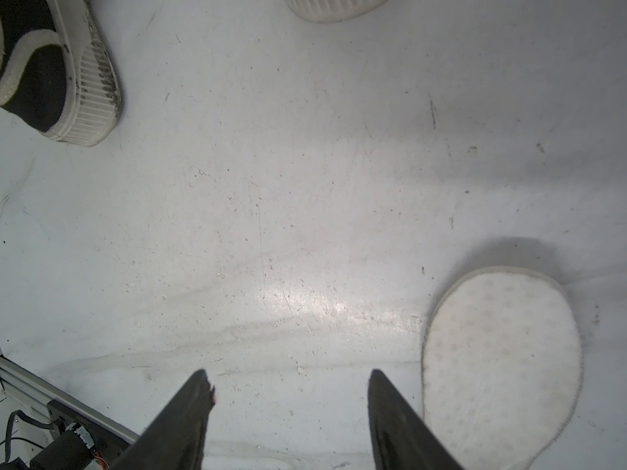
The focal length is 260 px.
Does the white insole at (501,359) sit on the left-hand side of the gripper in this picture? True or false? false
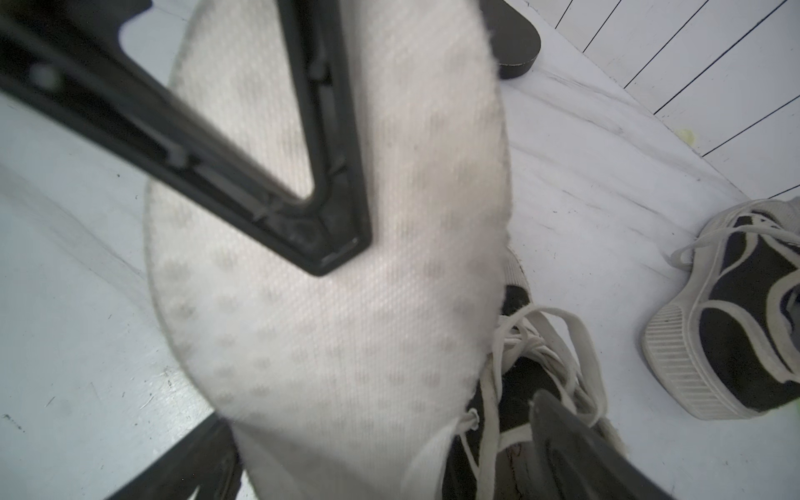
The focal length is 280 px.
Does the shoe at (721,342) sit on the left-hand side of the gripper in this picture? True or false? false
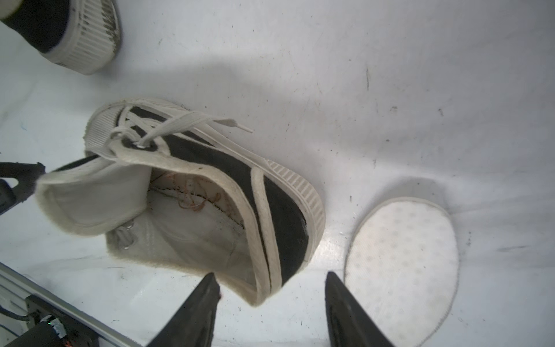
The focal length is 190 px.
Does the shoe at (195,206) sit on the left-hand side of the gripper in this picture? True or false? true
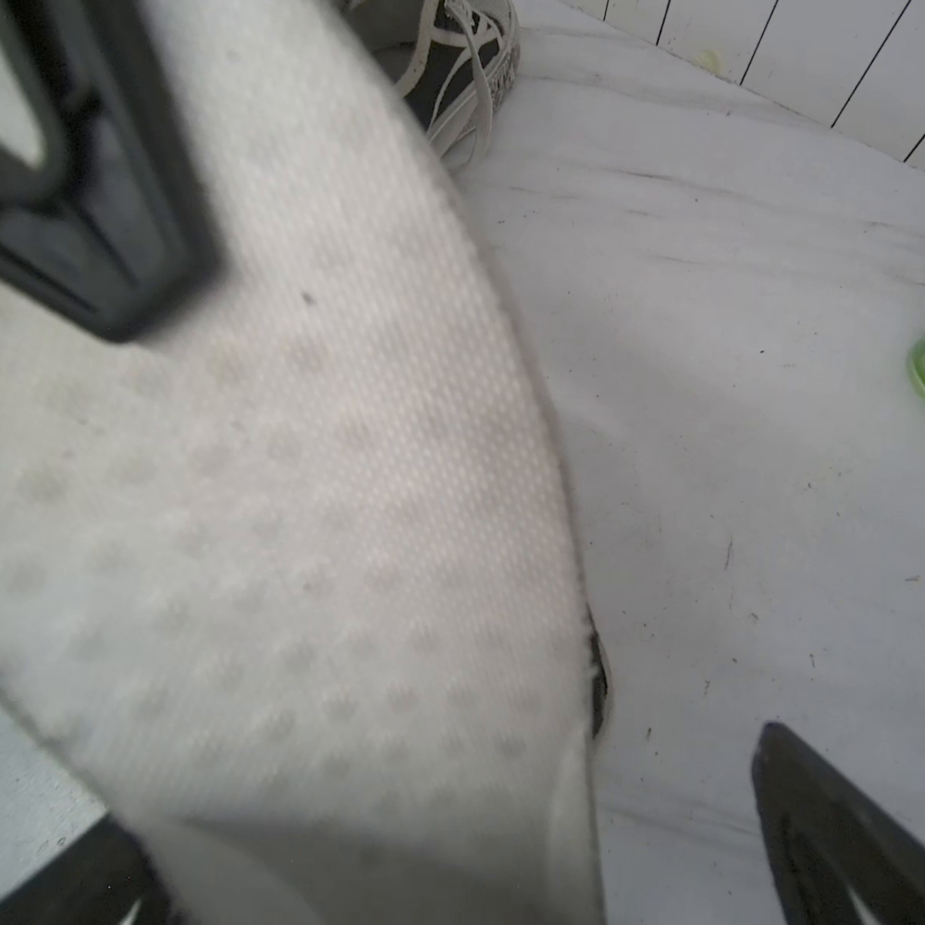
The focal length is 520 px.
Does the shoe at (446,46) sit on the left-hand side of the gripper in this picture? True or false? true
